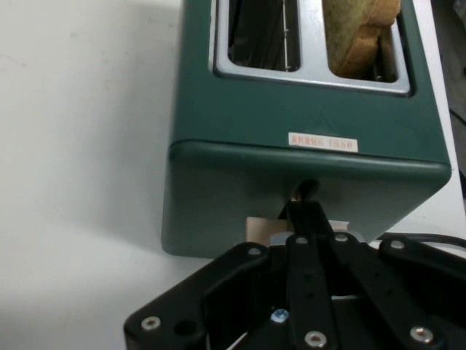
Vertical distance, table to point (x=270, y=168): 15.9 cm
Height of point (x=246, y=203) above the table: 12.0 cm
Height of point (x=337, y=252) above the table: 19.4 cm
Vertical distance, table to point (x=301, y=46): 16.5 cm
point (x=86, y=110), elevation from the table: 0.0 cm
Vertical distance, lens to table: 32.2 cm
